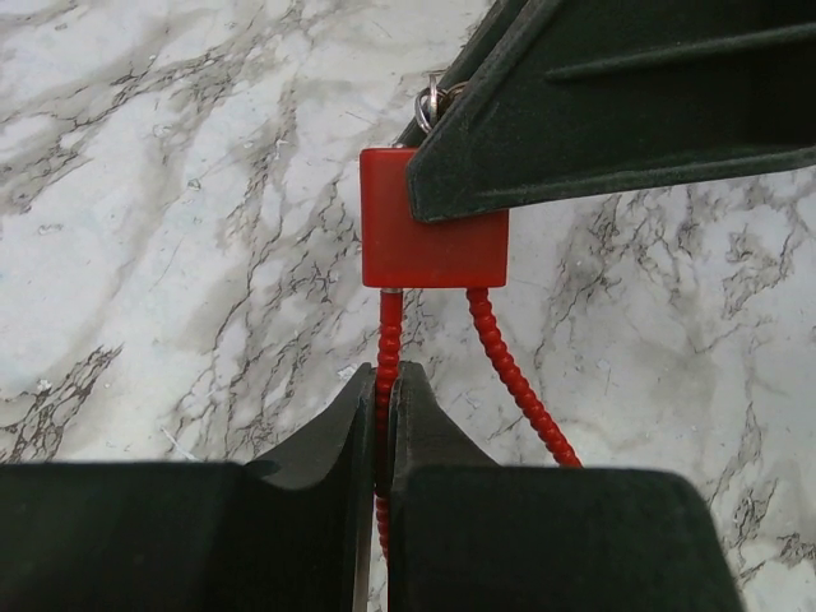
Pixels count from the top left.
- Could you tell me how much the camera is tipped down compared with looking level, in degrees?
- 67°
